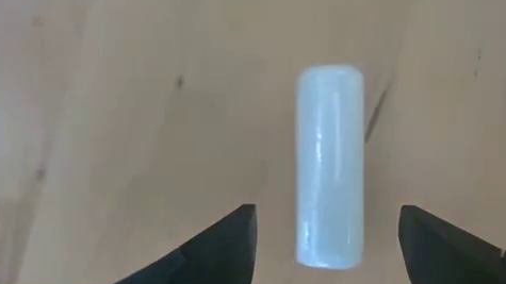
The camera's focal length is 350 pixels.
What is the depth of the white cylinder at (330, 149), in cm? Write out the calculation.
Real size ≈ 7.3 cm
Edges: (330, 65), (330, 268)
Apparent size = 268 − 65 = 203 px
Depth = focal length × real size ÷ apparent size = 350 × 7.3 ÷ 203 = 12.6 cm
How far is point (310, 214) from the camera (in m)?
0.127
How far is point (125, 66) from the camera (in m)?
0.144
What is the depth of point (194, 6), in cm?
14.3
